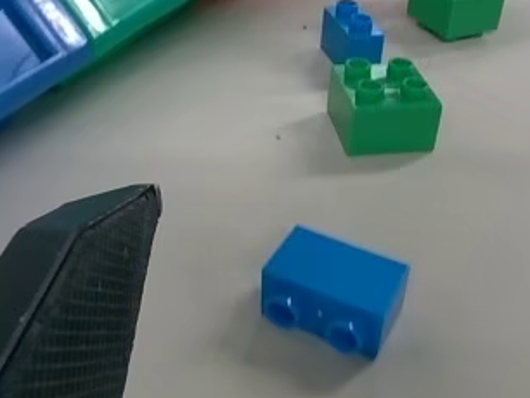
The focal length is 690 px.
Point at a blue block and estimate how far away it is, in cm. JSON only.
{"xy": [335, 289], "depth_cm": 16.0}
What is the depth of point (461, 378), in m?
0.161
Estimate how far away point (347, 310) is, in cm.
15.8
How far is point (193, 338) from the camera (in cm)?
16.3
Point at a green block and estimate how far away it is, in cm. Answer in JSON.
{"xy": [385, 111], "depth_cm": 22.9}
